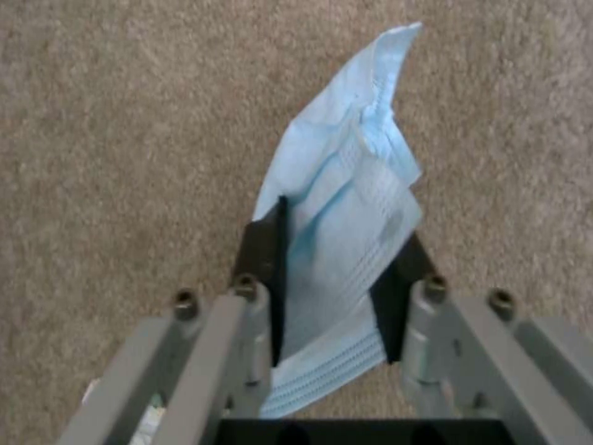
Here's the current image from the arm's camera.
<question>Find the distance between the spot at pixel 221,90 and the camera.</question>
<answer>~13.6 centimeters</answer>
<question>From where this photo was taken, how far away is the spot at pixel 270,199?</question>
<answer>~13.0 centimeters</answer>
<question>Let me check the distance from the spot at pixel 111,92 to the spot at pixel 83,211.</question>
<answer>~4.4 centimeters</answer>
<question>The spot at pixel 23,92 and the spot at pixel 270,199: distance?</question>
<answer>~12.6 centimeters</answer>
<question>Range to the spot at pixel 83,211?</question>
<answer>~14.2 centimeters</answer>
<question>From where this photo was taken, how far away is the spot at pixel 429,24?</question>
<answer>~13.0 centimeters</answer>
